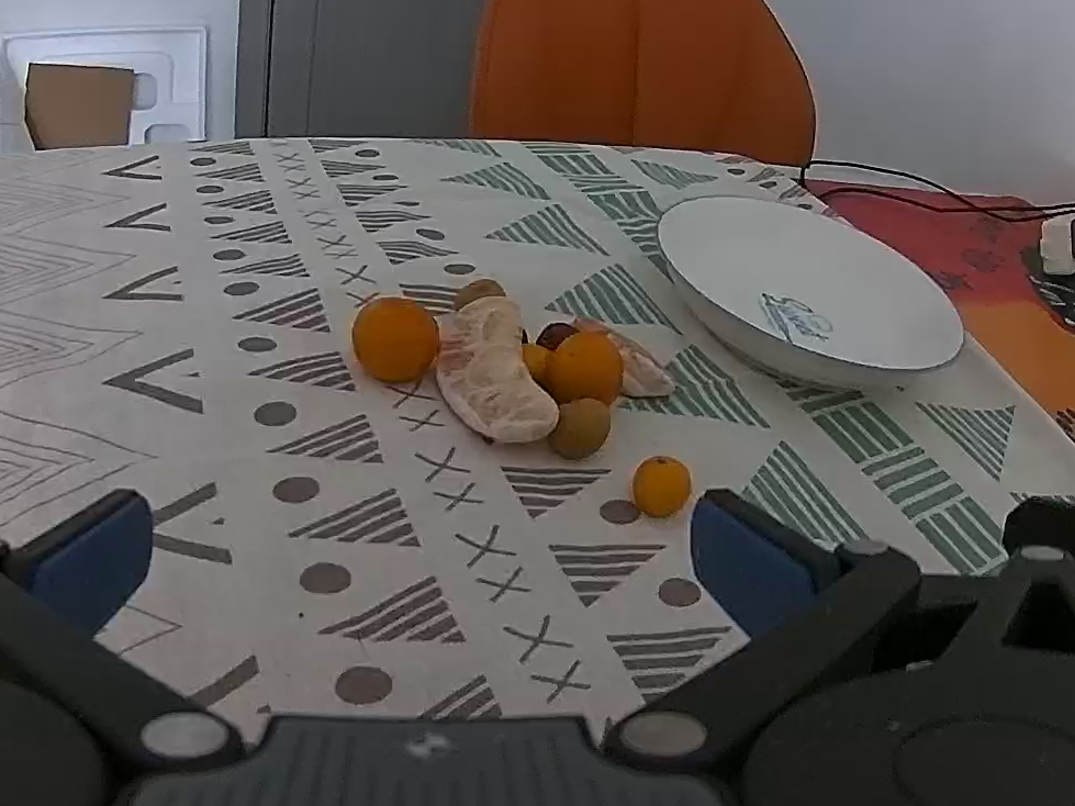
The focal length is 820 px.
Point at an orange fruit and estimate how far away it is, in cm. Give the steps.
Pixel: (393, 335)
Edges: (351, 339), (438, 339)
Apparent span = 438 - 351 = 87 px
Actual span: about 4.0 cm
Depth = focal length * actual span / apparent span = 820 * 4.0 / 87 = 37.7 cm
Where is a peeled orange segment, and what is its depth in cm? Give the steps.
Pixel: (479, 369)
Edges: (444, 396), (524, 363)
Apparent span = sqrt((524 - 444)^2 + (396 - 363)^2) = 87 px
Actual span: about 3.9 cm
Depth = focal length * actual span / apparent span = 820 * 3.9 / 87 = 36.8 cm
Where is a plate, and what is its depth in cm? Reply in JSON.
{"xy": [796, 290], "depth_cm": 50.0}
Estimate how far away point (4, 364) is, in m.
0.352
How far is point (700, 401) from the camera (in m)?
0.396
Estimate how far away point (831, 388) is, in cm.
41.8
